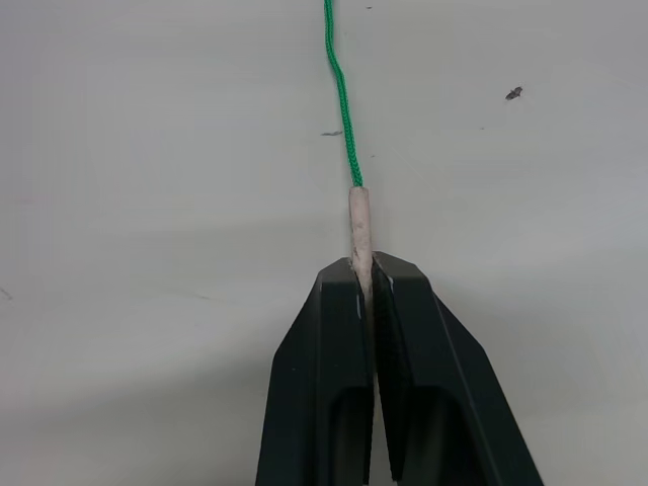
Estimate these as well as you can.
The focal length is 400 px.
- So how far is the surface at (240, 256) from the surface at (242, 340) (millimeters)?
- Approx. 21 mm
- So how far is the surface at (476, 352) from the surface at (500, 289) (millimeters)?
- Approx. 39 mm
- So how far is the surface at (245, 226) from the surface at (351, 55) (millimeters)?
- Approx. 65 mm
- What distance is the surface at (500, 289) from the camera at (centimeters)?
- Approx. 10.0 cm
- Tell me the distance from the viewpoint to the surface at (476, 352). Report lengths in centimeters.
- Approx. 6.7 cm
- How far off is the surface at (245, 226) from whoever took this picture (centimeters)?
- Approx. 10.3 cm
